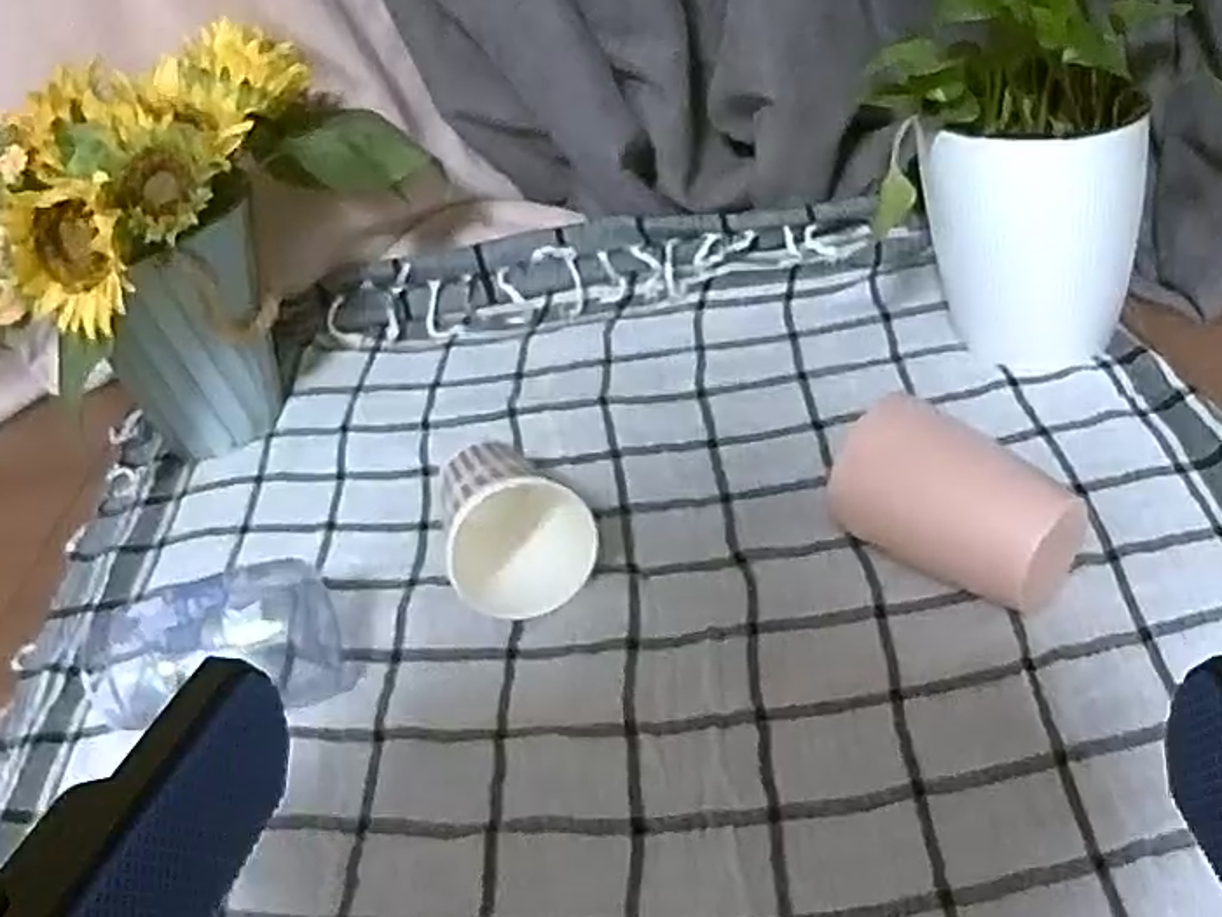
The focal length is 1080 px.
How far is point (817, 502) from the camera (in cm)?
55.6
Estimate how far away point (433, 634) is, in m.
0.507
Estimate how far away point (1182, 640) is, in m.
0.430
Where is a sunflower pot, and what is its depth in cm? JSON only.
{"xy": [189, 350], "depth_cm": 63.1}
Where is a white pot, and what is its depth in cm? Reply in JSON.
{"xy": [1034, 224], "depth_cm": 57.3}
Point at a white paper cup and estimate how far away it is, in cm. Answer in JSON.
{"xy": [519, 531], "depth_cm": 50.2}
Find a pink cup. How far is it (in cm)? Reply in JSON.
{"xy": [917, 484], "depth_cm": 47.2}
